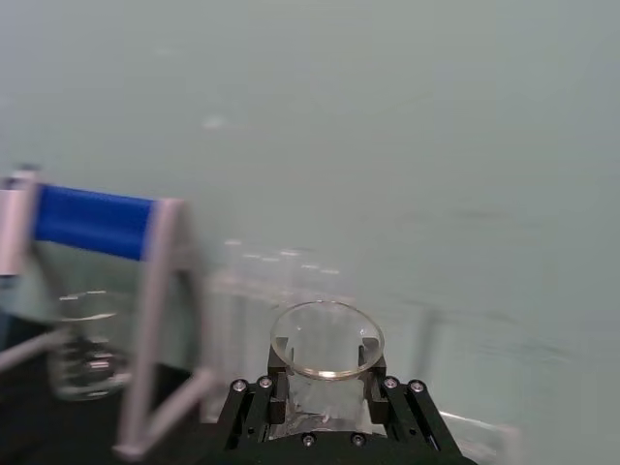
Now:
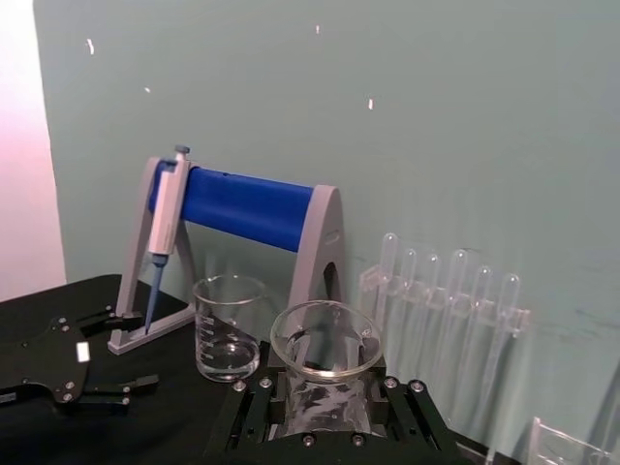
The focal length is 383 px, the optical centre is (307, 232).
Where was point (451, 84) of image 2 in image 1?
[281, 107]
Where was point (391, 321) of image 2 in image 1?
[251, 319]
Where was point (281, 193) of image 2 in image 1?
[131, 207]
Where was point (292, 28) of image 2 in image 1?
[141, 50]
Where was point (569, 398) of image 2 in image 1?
[392, 367]
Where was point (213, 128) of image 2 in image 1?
[70, 144]
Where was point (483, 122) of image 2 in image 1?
[308, 139]
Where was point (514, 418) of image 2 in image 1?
hidden
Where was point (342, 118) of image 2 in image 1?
[193, 135]
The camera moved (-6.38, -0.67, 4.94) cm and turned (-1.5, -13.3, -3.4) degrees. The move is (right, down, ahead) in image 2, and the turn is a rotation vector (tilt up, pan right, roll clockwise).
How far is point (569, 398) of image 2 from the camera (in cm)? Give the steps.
In image 1: (392, 367)
Lens distortion: small
Without the rotation = (392, 367) rotated by (1.5, 13.3, 3.4) degrees = (482, 374)
Shift in x = 482 - 569 = -87 px
Pixels from centre = 482 - 307 = 175 px
Depth = (focal length * move right - pixels from centre * move ahead) / shift = (383 * (-6.38) - 175 * 4.94) / (-87) = (-2443.54 - 864.5) / (-87) = -3308.04 / (-87) = 38.0 cm
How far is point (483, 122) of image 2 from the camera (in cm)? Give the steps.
In image 1: (308, 139)
Lens distortion: small
Without the rotation = (308, 139) rotated by (1.5, 13.3, 3.4) degrees = (405, 128)
Shift in x = 405 - 483 = -78 px
Pixels from centre = 405 - 307 = 98 px
Depth = (focal length * move right - pixels from centre * move ahead) / shift = (383 * (-6.38) - 98 * 4.94) / (-78) = (-2443.54 - 484.12) / (-78) = -2927.66 / (-78) = 37.5 cm
